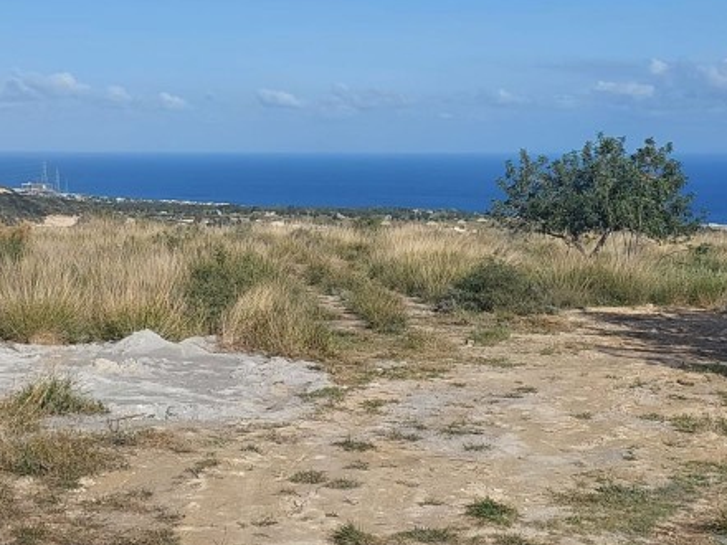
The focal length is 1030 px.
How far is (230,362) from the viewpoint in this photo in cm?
1064

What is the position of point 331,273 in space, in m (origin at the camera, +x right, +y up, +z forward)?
(-0.57, -0.01, 18.40)

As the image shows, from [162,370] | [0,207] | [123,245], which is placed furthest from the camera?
[0,207]

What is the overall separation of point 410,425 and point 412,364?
113 inches

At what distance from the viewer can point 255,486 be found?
661cm

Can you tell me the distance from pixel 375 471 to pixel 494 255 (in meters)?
13.0

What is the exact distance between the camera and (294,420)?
28.0 feet

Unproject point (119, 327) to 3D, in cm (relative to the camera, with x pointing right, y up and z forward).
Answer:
(-275, -62, 1162)

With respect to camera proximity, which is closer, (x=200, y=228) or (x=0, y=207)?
(x=200, y=228)

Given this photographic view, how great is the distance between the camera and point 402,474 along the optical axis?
701 cm

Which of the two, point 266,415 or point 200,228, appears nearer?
point 266,415

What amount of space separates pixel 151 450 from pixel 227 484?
1010mm

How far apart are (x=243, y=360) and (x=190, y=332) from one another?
4.31 feet

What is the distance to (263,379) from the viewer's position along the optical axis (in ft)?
32.9

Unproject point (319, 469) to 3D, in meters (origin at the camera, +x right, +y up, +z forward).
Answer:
(-0.30, -1.34, 7.05)

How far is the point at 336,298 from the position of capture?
55.3 ft

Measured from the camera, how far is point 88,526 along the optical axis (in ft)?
18.7

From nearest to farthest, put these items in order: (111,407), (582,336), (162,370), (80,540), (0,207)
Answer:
1. (80,540)
2. (111,407)
3. (162,370)
4. (582,336)
5. (0,207)

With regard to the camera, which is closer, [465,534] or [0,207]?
[465,534]

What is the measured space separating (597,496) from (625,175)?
14853mm

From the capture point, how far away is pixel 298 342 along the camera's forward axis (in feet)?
37.4

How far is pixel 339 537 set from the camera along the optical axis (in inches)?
220

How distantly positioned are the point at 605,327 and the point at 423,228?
11.5 meters
